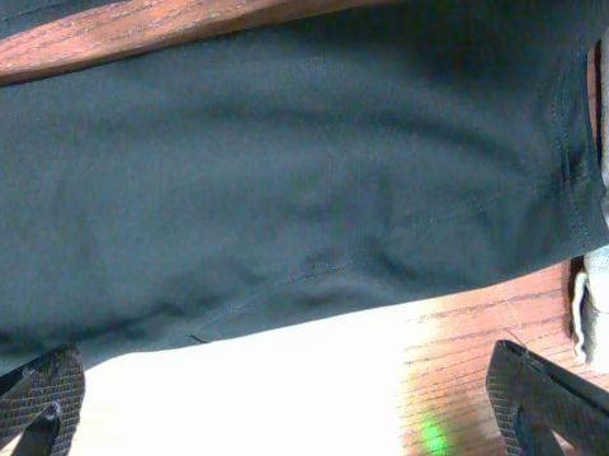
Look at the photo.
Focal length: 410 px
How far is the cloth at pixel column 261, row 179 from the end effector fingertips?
About 4 in from the cloth at pixel column 261, row 179.
